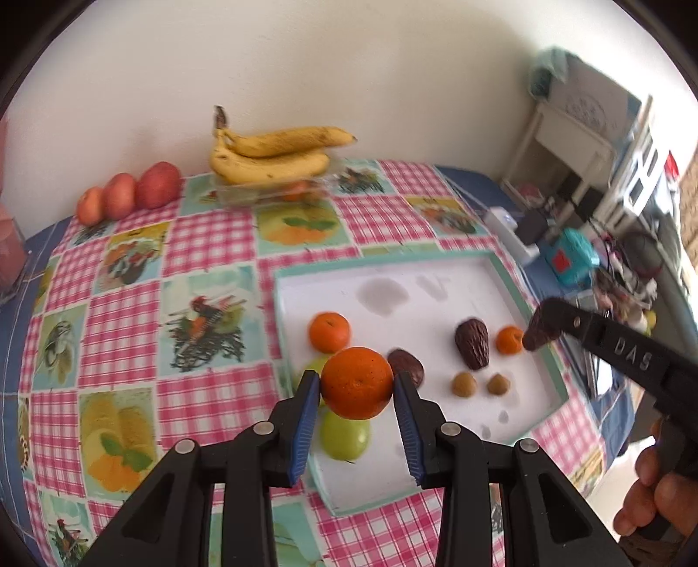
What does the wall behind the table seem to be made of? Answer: It seems to be made of smooth plaster or drywall painted a pale colour.
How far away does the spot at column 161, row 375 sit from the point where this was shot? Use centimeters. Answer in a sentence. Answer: Its depth is about 20.5 cm.
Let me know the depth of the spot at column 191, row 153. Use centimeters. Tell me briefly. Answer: Maybe 35.1 cm.
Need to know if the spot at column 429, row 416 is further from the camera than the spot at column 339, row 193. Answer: no
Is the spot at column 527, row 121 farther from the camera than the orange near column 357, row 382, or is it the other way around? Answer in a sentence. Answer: The spot at column 527, row 121 is more distant.
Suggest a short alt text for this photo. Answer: Robot gripper holding an orange fruit above a table
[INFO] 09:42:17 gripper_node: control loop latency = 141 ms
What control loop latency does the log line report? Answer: The log line reports a control loop latency of 141 ms.
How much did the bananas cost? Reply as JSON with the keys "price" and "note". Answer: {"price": null, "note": "The photo can't show what the bananas cost."}
